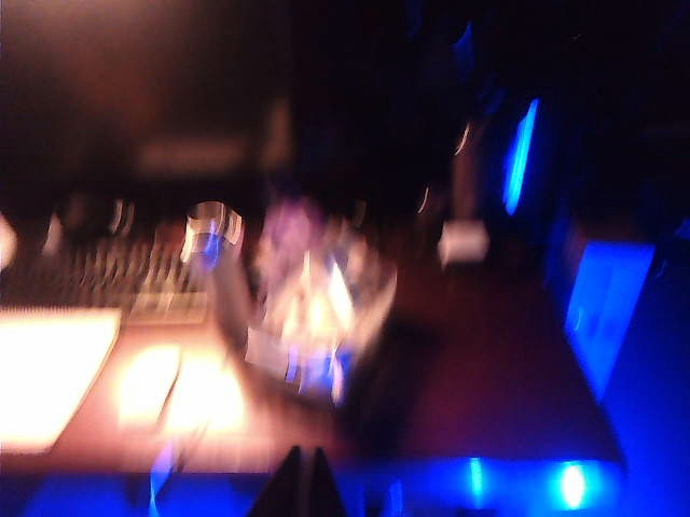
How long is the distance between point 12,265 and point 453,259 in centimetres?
82.7

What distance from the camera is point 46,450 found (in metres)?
0.629

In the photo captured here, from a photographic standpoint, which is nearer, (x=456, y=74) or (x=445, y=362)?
(x=445, y=362)

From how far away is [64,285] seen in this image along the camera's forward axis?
885 mm

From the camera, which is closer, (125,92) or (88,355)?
(88,355)

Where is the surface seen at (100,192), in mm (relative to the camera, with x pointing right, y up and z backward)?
(-535, 143, -1040)

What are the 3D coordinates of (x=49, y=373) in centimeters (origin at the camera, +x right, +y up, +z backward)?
(-45.4, -16.9, -73.1)

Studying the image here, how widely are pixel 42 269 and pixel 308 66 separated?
2.024 feet

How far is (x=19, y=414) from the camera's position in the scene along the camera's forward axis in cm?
67.2

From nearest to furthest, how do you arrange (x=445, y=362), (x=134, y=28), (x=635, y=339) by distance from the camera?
1. (x=445, y=362)
2. (x=134, y=28)
3. (x=635, y=339)

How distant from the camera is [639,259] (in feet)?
2.827

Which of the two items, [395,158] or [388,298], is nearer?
[388,298]

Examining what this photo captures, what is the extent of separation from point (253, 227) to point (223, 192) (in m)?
0.104

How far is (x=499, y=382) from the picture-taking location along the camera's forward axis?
2.218 ft

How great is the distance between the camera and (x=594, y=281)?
35.45 inches

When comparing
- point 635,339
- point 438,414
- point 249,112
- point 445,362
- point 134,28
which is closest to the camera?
point 438,414

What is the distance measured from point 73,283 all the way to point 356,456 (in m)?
0.613

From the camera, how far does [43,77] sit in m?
0.884

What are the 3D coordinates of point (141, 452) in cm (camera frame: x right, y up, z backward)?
(-26.8, -24.4, -62.2)

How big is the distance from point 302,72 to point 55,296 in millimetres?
595

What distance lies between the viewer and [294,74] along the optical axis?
903mm

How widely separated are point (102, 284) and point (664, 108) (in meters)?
1.111

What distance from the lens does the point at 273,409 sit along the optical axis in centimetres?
66.3
